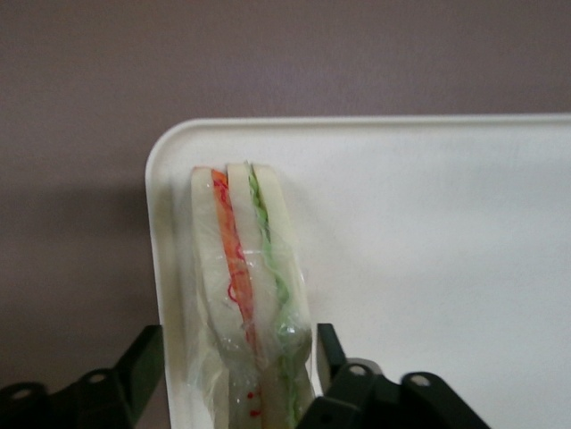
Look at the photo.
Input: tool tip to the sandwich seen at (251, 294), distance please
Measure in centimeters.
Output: 1.9 cm
